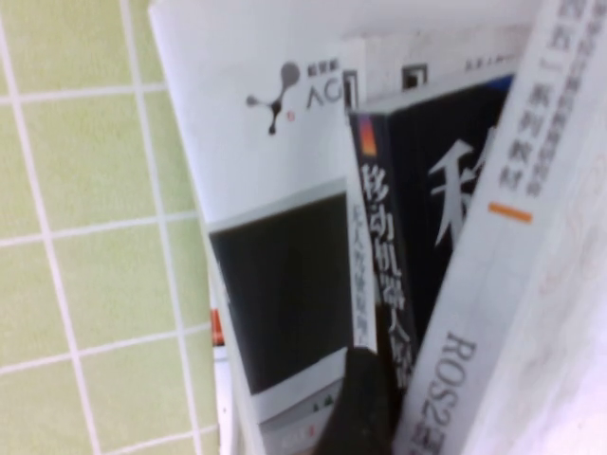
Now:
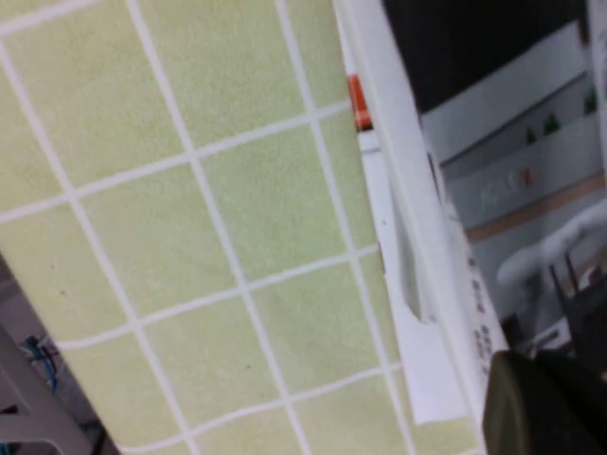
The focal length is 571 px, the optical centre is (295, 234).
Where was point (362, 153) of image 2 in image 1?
[215, 360]
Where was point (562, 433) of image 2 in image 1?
on the gripper
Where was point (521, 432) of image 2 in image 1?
on the gripper
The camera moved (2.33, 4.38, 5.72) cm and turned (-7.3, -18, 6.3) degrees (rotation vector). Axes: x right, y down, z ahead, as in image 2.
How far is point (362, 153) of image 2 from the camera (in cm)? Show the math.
Match in image 1: (215, 360)
Lens distortion: small
With the camera's turn undone = (215, 360) rotated by (7.3, 18, -6.3) degrees = (406, 284)
Disparity in y = 284 − 153 = 131 px
Pixels from centre = 284 − 234 = 50 px
Depth = (focal length × move down − pixels from centre × move ahead) ÷ disparity = (571 × 4.38 − 50 × 5.72) ÷ 131 = (2500.98 − 286) ÷ 131 = 2214.98 ÷ 131 = 16.9 cm
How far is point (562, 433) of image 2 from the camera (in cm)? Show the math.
Match in image 1: it moves with the camera, so can't triangulate
Depth by eye ≈ 8.2 cm
